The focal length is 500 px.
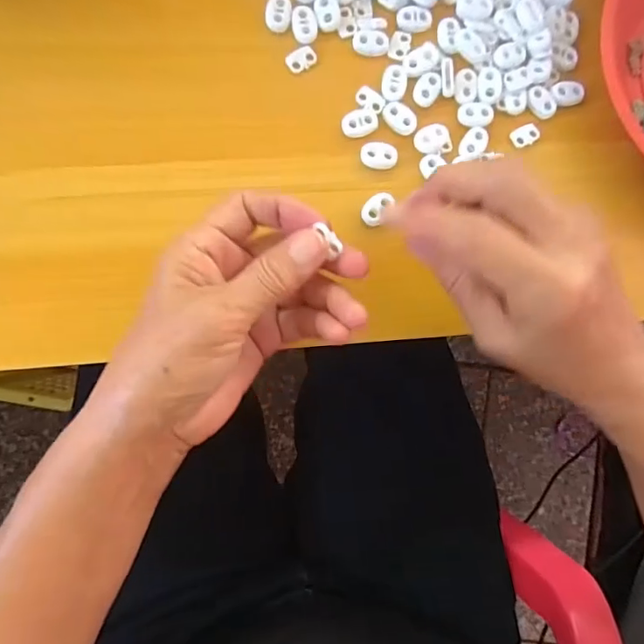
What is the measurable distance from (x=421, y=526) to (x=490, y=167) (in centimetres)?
29.6

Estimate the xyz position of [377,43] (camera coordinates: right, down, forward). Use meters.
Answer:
(0.034, -0.172, 0.308)

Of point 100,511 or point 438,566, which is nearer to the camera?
point 100,511

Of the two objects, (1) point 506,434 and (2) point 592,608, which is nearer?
(2) point 592,608

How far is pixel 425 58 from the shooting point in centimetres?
30.8

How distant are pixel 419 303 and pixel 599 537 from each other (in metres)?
0.400

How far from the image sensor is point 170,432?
0.224m

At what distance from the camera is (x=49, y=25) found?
289 millimetres

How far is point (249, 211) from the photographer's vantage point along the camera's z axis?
24.2 cm

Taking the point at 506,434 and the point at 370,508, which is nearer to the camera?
the point at 370,508

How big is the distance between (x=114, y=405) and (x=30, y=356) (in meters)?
0.115

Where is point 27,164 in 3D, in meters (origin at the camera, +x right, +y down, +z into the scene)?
(-0.171, -0.091, 0.291)

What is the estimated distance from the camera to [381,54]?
1.020ft

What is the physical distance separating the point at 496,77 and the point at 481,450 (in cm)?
31.1

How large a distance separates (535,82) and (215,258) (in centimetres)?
23.6

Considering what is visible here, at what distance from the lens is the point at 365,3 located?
12.23 inches

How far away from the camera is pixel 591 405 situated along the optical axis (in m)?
0.244

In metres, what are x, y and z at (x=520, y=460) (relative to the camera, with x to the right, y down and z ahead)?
(0.335, 0.234, 0.834)

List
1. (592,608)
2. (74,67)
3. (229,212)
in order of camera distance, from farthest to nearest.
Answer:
(592,608) → (74,67) → (229,212)

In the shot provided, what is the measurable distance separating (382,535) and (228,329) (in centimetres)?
26.3

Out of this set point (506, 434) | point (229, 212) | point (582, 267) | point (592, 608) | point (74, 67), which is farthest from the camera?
point (506, 434)

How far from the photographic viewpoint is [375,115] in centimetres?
30.4

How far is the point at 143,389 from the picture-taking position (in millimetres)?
211
